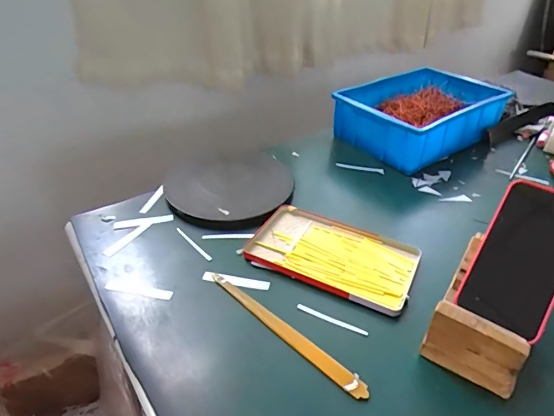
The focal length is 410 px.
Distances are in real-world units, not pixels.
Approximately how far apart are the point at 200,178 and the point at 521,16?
4.975 feet

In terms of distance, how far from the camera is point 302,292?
1.549ft

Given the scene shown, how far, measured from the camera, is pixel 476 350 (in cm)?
36.7

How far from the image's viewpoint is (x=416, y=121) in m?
0.72

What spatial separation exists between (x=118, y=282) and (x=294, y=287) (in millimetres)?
207

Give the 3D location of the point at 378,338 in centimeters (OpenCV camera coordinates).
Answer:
(10.5, 13.5, 42.7)

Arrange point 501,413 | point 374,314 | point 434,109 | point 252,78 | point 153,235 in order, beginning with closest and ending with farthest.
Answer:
point 501,413, point 374,314, point 153,235, point 434,109, point 252,78

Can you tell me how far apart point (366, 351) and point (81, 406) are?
80.3 cm

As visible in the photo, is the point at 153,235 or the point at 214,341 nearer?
the point at 214,341

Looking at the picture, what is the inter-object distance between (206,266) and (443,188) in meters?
0.39

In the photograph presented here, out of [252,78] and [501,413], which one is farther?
[252,78]

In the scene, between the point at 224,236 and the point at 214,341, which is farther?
the point at 224,236

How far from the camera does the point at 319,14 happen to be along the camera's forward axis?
41.88 inches

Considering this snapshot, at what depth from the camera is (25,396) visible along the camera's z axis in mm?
830

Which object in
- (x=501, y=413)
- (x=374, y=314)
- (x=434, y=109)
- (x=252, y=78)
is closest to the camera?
(x=501, y=413)

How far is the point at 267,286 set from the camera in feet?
1.57

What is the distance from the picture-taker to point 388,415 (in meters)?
0.36

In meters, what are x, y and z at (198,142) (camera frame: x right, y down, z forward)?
(-0.219, -0.184, 1.150)

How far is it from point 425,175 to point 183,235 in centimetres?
39.9

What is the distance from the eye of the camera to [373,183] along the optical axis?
2.304ft

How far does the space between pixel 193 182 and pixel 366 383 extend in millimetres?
378

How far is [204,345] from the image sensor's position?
0.41 meters

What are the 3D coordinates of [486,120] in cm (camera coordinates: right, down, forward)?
(38.1, -15.9, 74.8)
